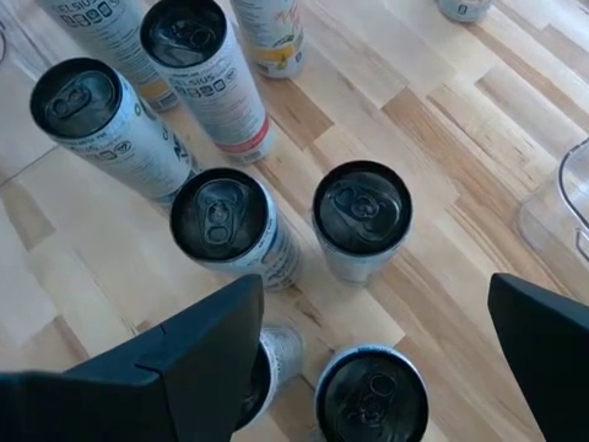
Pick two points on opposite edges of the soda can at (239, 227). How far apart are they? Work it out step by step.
Actual span: about 5.3 cm
Endpoints: (223, 271), (256, 182)
Span in the image = sqrt((256 - 223)^2 + (271 - 182)^2) = 95 px
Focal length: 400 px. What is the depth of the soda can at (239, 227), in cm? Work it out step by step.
Distance from the camera = focal length * actual span / span in the image = 400 * 5.3 / 95 = 22.3 cm
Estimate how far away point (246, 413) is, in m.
0.196
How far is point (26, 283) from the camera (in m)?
0.363
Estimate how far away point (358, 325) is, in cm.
35.0
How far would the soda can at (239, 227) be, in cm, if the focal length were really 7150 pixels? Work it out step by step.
Distance from the camera = focal length * actual span / span in the image = 7150 * 5.3 / 95 = 398.9 cm
